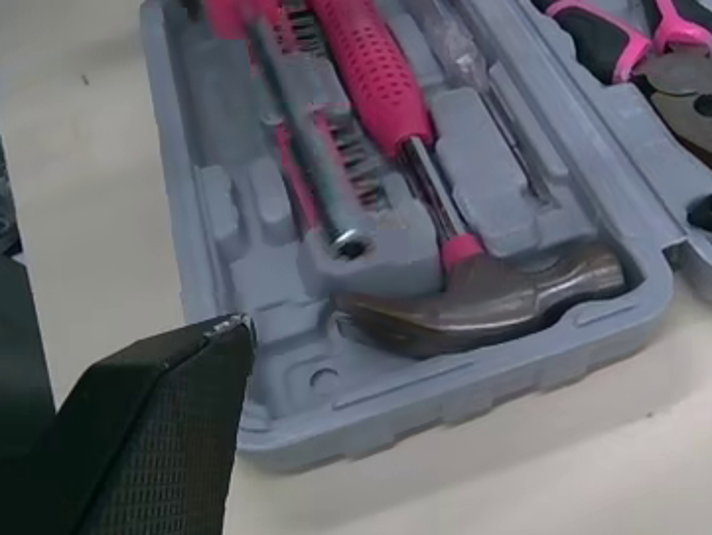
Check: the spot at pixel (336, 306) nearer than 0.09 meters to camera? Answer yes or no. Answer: no
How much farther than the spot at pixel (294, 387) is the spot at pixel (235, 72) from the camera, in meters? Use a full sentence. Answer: Subtracting the depth of the spot at pixel (294, 387) from that of the spot at pixel (235, 72) gives 0.082 meters.
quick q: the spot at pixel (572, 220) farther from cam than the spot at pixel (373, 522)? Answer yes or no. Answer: yes
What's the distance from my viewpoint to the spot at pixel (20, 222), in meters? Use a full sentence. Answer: The spot at pixel (20, 222) appears at a camera distance of 0.270 meters.
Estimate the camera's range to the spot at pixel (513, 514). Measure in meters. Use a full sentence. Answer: From where the picture was taken, the spot at pixel (513, 514) is about 0.176 meters away.
